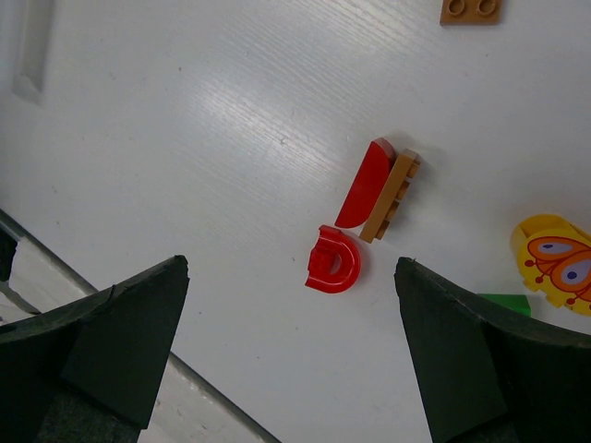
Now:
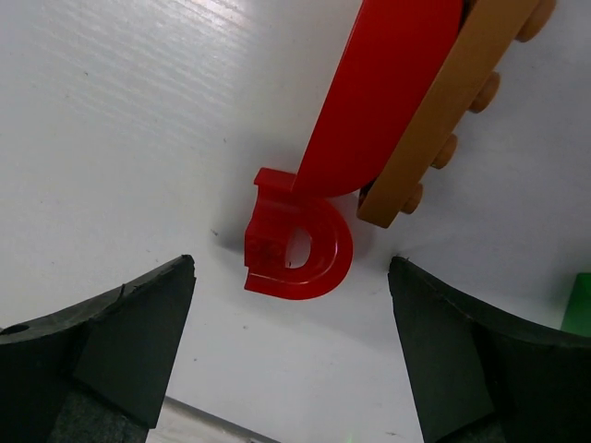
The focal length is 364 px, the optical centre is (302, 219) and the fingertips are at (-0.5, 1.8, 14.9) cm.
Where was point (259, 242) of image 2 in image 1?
[317, 256]
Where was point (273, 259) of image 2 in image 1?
[322, 269]
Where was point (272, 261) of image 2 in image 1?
[321, 270]
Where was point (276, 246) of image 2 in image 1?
[324, 261]
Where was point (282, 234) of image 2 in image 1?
[328, 254]
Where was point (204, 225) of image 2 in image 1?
[288, 255]
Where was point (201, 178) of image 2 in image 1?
[293, 228]
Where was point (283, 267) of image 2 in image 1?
[326, 273]
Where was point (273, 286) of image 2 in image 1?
[320, 285]
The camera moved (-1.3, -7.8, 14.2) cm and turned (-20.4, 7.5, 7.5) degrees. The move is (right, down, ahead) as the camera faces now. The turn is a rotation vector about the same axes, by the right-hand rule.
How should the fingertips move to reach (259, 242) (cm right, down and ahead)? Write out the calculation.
Same point in image 1: (317, 256)
Lens distortion: small
With the camera's turn undone = (317, 256) rotated by (20.4, -7.5, -7.5) degrees = (265, 125)
Parallax in y = 125 - 242 = -117 px
Pixels from centre = 125 - 219 = -94 px
Depth = (focal length * move down - pixels from centre * move ahead) / parallax = (364 * (-7.8) - (-94) * 14.2) / (-117) = (-2839.2 - (-1334.8)) / (-117) = -1504.4 / (-117) = 12.9 cm
Right of the camera = (x - centre x) * depth / focal length = (259 - 302) * 12.9 / 364 = -1.5 cm
Down from the camera = (y - centre y) * depth / focal length = (242 - 219) * 12.9 / 364 = 0.8 cm
Offset = (right, down, depth) - fingertips = (-1.5, 0.8, 12.9) - (-0.5, 1.8, 14.9) = (-1.0, -1.0, -2.0) cm
Is that point where the fingertips would close? no
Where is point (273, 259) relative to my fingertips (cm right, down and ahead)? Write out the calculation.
Same point in image 1: (322, 269)
Lens distortion: small
With the camera's turn undone = (322, 269) rotated by (20.4, -7.5, -7.5) degrees = (272, 138)
Parallax in y = 138 - 259 = -121 px
Pixels from centre = 138 - 219 = -81 px
Depth = (focal length * move down - pixels from centre * move ahead) / parallax = (364 * (-7.8) - (-81) * 14.2) / (-121) = (-2839.2 - (-1150.2)) / (-121) = -1689 / (-121) = 14.0 cm
Right of the camera = (x - centre x) * depth / focal length = (273 - 302) * 14.0 / 364 = -1.1 cm
Down from the camera = (y - centre y) * depth / focal length = (259 - 219) * 14.0 / 364 = 1.5 cm
Offset = (right, down, depth) - fingertips = (-1.1, 1.5, 14.0) - (-0.5, 1.8, 14.9) = (-0.6, -0.3, -0.9) cm
Is that point where the fingertips would close? yes
